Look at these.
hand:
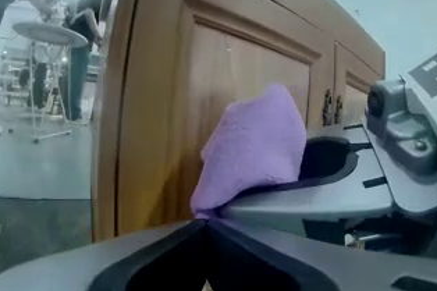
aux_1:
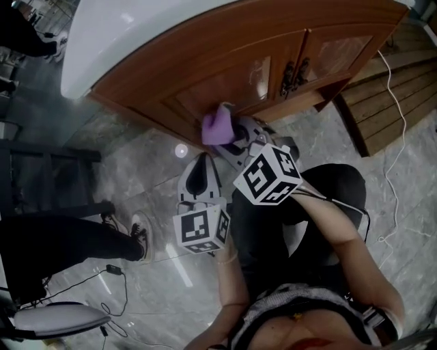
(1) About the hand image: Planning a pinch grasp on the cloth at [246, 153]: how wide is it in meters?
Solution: 0.053 metres
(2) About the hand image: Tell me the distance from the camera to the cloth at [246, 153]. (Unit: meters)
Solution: 0.123 metres
